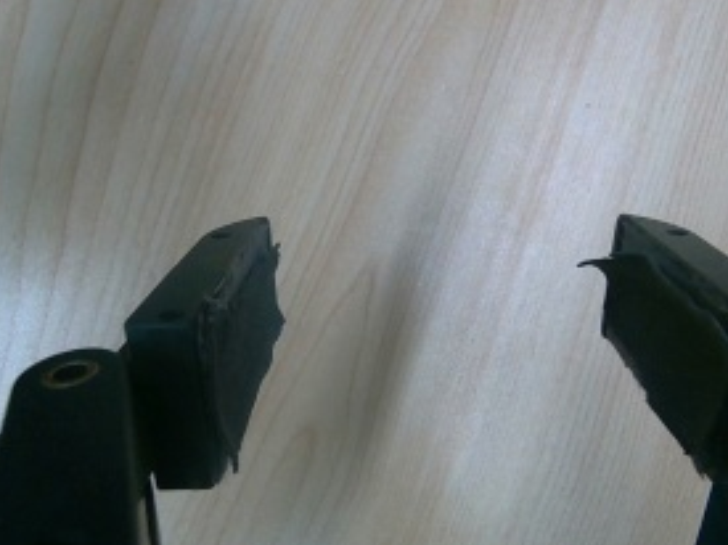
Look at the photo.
<question>Which is at a greater distance from the camera, the spot at pixel (671, 332) or the spot at pixel (160, 186)?</question>
<answer>the spot at pixel (160, 186)</answer>
<question>In this image, which is closer: the spot at pixel (33, 199) or the spot at pixel (721, 339)?</question>
<answer>the spot at pixel (721, 339)</answer>
<question>What's the distance from my viewpoint to the spot at pixel (99, 498)?</question>
<answer>5.5 centimeters</answer>
<question>Estimate how far from the lens the spot at pixel (136, 170) is.</question>
<answer>16.0 centimeters</answer>
<question>Depth reading at the spot at pixel (329, 125)?</question>
<answer>16.6 centimeters</answer>
<question>In the actual world, the spot at pixel (136, 170) is how far from the spot at pixel (329, 125)?</question>
<answer>5.5 centimeters</answer>
<question>In the actual world, the spot at pixel (721, 339) is how far from the spot at pixel (33, 199)?</question>
<answer>16.2 centimeters</answer>
